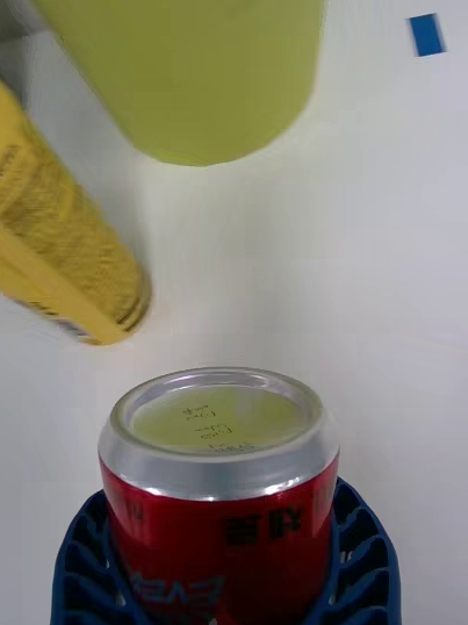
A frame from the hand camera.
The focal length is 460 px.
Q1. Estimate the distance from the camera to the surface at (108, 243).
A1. 23.9 cm

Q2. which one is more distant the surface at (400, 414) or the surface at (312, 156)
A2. The surface at (312, 156)

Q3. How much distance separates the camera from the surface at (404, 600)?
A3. 21.4 cm

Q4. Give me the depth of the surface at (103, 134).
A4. 34.1 cm

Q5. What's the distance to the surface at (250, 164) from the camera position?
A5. 31.4 cm

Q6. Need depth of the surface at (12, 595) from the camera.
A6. 23.7 cm

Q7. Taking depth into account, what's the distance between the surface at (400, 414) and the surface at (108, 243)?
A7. 18.0 cm

